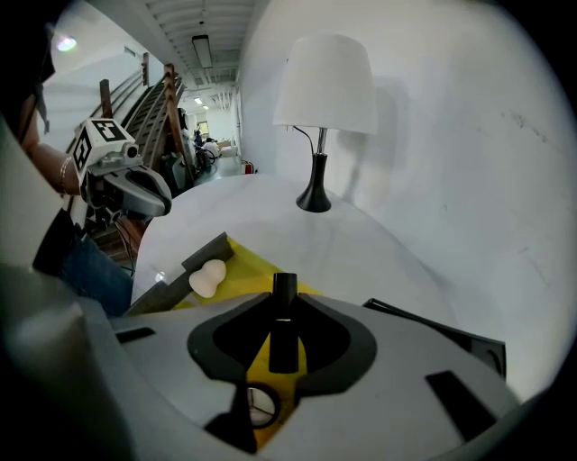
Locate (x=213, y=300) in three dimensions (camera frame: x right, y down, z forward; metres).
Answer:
(-0.106, 0.108, 0.170)

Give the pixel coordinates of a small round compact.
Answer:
[261, 406]

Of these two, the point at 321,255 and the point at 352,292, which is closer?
the point at 352,292

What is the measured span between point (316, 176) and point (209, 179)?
2.855 meters

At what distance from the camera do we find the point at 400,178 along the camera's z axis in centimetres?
23.0

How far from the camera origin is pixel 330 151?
41.0cm

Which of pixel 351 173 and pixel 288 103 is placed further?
pixel 351 173

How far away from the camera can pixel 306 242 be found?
0.868 feet

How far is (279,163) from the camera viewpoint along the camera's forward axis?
883 millimetres

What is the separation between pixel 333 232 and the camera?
0.940 feet

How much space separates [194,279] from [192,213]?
25.4cm

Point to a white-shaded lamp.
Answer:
(320, 98)

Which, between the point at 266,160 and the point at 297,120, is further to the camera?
the point at 266,160

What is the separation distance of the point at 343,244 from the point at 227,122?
192.28 inches

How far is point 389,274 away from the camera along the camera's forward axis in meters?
0.203

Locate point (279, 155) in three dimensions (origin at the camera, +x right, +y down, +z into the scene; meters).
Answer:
(-0.040, -0.471, 0.838)

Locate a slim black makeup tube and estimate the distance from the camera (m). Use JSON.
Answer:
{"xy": [285, 286], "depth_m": 0.111}

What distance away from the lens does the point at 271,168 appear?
1066mm

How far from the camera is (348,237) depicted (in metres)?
0.276

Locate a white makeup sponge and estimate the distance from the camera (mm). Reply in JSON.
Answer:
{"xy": [206, 277], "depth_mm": 162}

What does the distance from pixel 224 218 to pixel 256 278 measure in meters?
0.191
